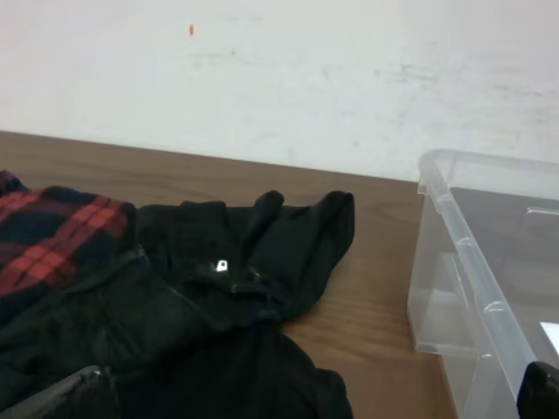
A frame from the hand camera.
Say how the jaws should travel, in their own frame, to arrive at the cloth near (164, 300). 3.4 inches to the left, 3.0 inches down and 5.7 inches forward
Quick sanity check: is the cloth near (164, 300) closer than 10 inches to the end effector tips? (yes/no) yes
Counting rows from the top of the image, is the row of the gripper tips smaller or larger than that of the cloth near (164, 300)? larger
